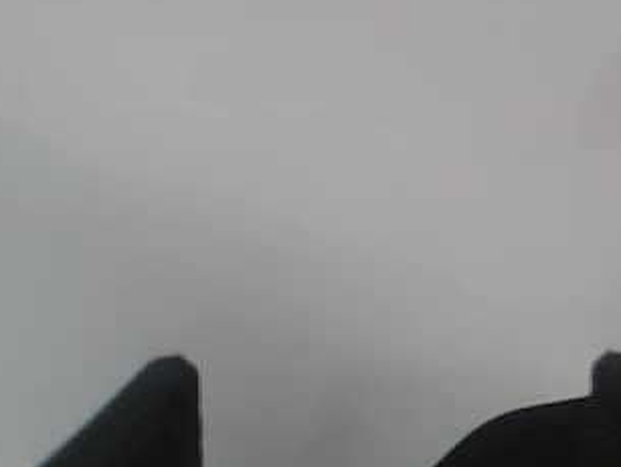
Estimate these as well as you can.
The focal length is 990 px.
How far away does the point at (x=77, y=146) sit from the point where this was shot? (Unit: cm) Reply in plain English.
The point at (x=77, y=146) lies at roughly 35.6 cm from the camera.
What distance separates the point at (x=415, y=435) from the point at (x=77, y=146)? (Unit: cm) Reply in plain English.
A straight line from the point at (x=415, y=435) to the point at (x=77, y=146) would be 16.3 cm long.
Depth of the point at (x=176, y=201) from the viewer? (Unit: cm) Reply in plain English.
In this image, the depth of the point at (x=176, y=201) is roughly 36.1 cm.
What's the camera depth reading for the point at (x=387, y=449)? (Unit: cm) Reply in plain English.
The point at (x=387, y=449) appears at a camera distance of 37.8 cm.
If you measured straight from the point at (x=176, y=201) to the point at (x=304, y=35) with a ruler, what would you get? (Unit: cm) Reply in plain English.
Going straight from the point at (x=176, y=201) to the point at (x=304, y=35) covers 7.6 cm.
